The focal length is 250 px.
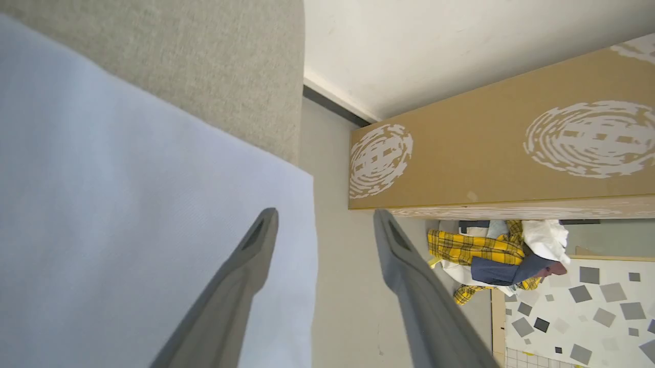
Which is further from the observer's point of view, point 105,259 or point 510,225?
point 510,225

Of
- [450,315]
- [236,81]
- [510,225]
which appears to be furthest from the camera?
[510,225]

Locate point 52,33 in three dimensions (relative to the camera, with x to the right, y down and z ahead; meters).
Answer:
(-0.114, -0.062, 0.098)

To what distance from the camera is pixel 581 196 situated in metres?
0.340

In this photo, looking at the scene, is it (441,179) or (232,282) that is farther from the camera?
(441,179)

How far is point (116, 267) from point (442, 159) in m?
0.532

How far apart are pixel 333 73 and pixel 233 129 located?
0.464 metres

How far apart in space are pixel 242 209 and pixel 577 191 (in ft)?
1.472

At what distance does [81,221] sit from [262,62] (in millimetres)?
141

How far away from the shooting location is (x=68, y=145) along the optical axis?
98 millimetres

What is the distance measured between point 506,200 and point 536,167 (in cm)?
6.6

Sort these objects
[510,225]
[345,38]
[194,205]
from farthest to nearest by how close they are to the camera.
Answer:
[510,225]
[345,38]
[194,205]

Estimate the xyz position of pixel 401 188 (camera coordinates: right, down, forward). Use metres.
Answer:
(0.175, 0.014, 0.584)

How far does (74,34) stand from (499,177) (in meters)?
0.522

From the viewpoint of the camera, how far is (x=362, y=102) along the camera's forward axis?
67.1 cm

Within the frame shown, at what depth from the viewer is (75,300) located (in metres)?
0.096

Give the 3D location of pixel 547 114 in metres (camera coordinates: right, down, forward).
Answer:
(0.349, -0.106, 0.384)

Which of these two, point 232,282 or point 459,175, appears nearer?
point 232,282

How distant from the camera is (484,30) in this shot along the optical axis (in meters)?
0.415

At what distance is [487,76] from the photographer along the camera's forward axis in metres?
0.523

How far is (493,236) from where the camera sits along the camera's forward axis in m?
0.771

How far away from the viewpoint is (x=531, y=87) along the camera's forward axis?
1.342 feet

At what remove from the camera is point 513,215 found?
57.7 cm
